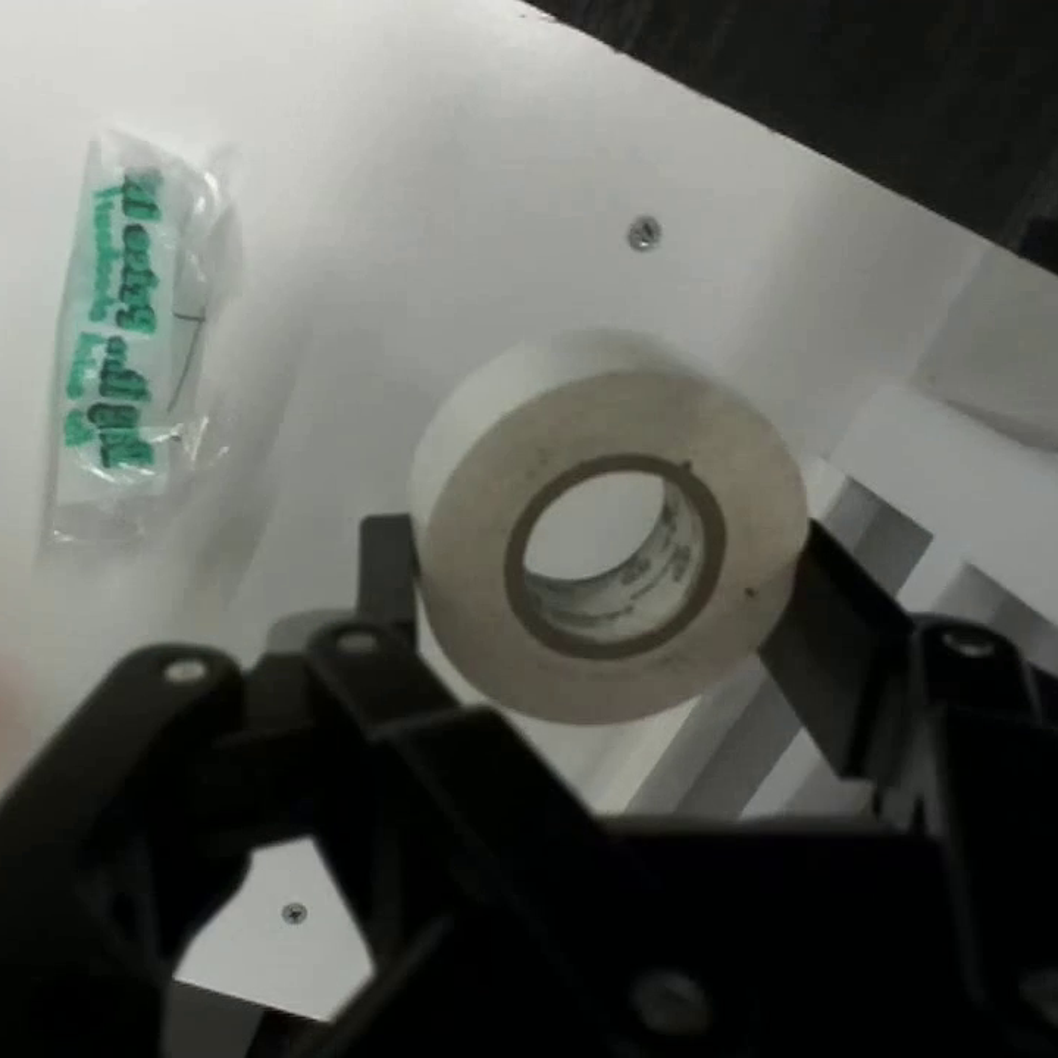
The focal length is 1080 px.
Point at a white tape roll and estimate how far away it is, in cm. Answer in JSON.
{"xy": [457, 443], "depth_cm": 15.5}
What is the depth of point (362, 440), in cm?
27.5
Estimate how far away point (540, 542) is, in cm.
28.9
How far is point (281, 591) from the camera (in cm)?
29.0
